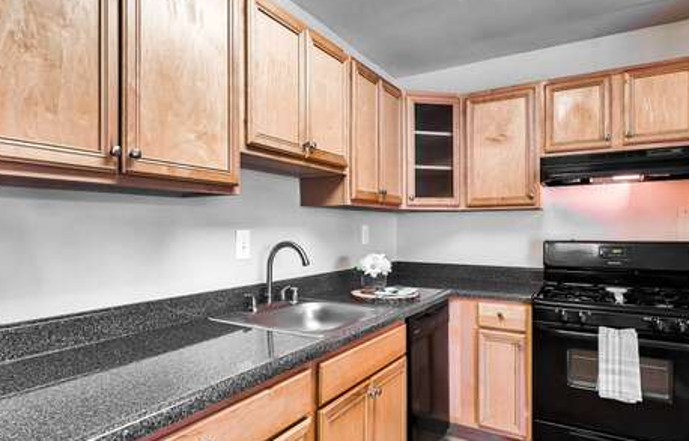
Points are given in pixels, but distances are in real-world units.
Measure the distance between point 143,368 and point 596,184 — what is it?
2754 mm

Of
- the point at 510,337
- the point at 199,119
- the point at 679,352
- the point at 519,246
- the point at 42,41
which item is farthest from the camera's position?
the point at 519,246

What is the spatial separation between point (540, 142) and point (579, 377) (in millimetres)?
1339

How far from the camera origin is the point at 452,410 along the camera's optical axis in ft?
8.65

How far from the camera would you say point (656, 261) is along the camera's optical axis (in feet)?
8.56

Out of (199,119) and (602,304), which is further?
(602,304)

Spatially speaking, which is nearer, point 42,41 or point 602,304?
point 42,41

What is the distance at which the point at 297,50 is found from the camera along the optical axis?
1.84 m

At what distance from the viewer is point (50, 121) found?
987mm

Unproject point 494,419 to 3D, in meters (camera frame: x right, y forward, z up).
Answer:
(0.85, 2.52, -1.14)

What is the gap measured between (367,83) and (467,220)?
1325 millimetres

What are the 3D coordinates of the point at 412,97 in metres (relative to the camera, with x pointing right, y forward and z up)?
(0.44, 2.90, 0.81)

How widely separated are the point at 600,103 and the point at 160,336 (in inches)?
102

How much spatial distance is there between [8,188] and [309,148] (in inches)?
42.1

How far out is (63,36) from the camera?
101 cm

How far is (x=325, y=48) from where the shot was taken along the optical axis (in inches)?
80.3

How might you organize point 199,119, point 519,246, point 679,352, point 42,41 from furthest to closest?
point 519,246 → point 679,352 → point 199,119 → point 42,41

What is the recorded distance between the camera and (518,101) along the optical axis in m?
2.78

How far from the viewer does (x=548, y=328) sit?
7.66 feet

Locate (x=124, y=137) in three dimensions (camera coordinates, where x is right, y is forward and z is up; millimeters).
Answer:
(-587, 1131, 219)

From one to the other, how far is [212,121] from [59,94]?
0.47 m

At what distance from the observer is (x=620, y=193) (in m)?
2.76

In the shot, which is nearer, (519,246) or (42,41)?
(42,41)
